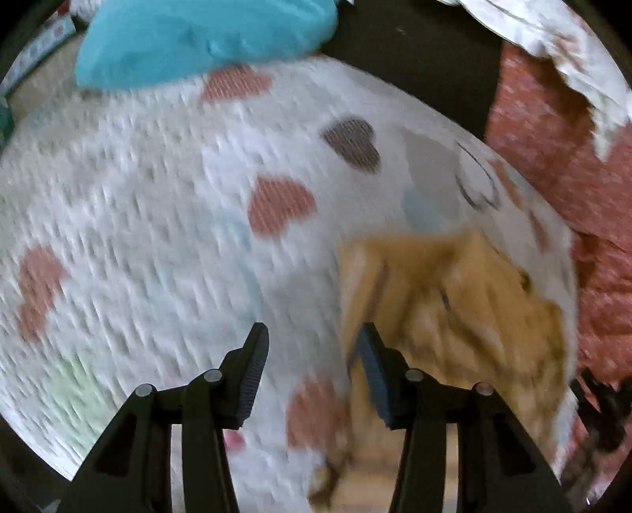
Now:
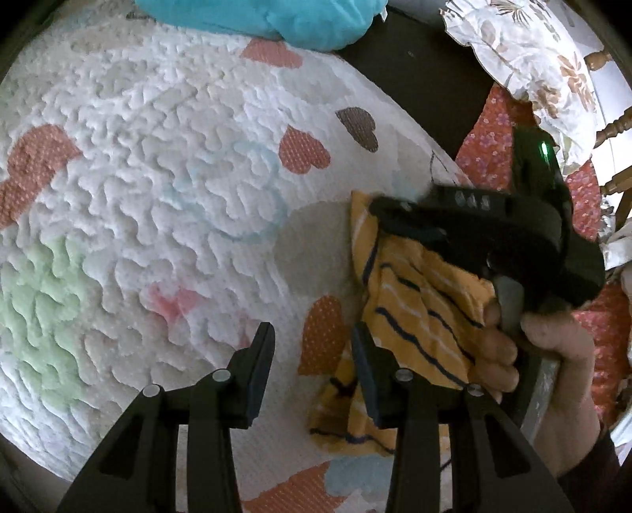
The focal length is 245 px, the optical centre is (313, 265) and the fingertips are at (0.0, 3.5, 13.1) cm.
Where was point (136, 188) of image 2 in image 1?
[117, 302]
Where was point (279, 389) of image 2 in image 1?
[273, 472]
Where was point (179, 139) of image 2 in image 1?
[144, 238]
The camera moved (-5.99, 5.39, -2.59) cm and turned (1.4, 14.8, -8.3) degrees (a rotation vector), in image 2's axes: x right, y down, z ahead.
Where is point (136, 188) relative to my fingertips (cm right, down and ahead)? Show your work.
In image 1: (117, 302)
Lens distortion: too large to triangulate
Estimated depth ≈ 11.5 cm
Right of the camera ≈ -10.8 cm
Down from the camera ≈ -4.8 cm
Offset = (right, down, depth) - fingertips = (-10.8, -4.8, 11.5) - (0.0, 3.5, 13.1) = (-10.8, -8.3, -1.6) cm
Between the fingers? no
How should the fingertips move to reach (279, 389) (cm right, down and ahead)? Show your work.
In image 1: (273, 472)
Lens distortion: too large to triangulate
Estimated depth ≈ 13.0 cm
Right of the camera ≈ -2.0 cm
Down from the camera ≈ 7.3 cm
Offset = (right, down, depth) - fingertips = (-2.0, 7.3, 13.0) - (0.0, 3.5, 13.1) = (-2.0, 3.8, -0.1) cm
Between the fingers? no
